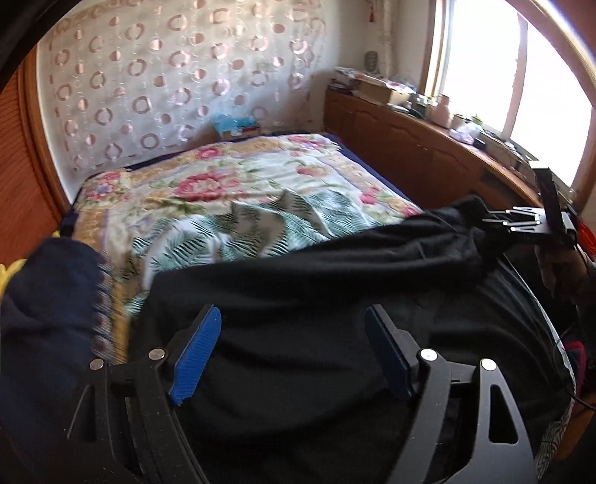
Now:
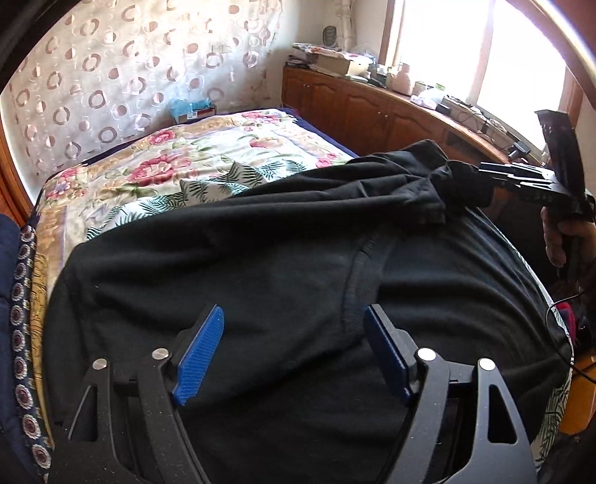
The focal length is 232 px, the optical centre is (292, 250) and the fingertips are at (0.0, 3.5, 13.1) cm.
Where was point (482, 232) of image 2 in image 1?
[510, 285]
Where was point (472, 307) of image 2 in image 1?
[493, 351]
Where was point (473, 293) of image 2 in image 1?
[495, 339]
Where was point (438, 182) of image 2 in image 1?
[478, 240]
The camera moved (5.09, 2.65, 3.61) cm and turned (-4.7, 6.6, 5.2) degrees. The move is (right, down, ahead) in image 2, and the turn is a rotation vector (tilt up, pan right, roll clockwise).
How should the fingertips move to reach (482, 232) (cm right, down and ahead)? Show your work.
In image 1: (510, 285)
Lens distortion: too large to triangulate
Estimated depth ≈ 20.7 cm
Right of the camera ≈ 22.8 cm
Down from the camera ≈ -2.1 cm
From the fingertips = (right, down, depth) - fingertips = (22.8, -2.1, 20.7) - (0.0, 3.5, 13.1) = (22.8, -5.6, 7.6) cm
Between the fingers? no
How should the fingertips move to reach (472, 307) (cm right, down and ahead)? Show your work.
In image 1: (493, 351)
Lens distortion: too large to triangulate
Estimated depth ≈ 14.8 cm
Right of the camera ≈ 15.3 cm
Down from the camera ≈ 4.8 cm
From the fingertips = (right, down, depth) - fingertips = (15.3, 4.8, 14.8) - (0.0, 3.5, 13.1) = (15.3, 1.3, 1.7) cm
Between the fingers? no
